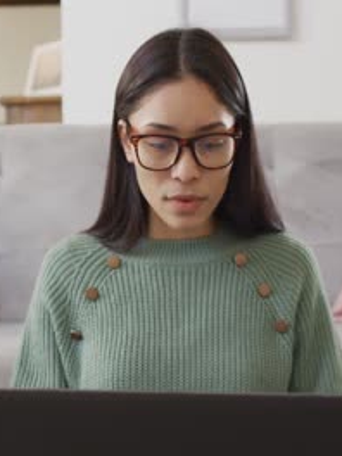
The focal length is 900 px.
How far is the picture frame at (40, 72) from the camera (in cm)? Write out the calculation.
Edge pixels: (43, 43), (43, 95)
True size ≈ 18.1 cm
Size in the image = 95 - 43 = 52 px
Depth = focal length * true size / size in the image = 900 * 18.1 / 52 = 313.3 cm
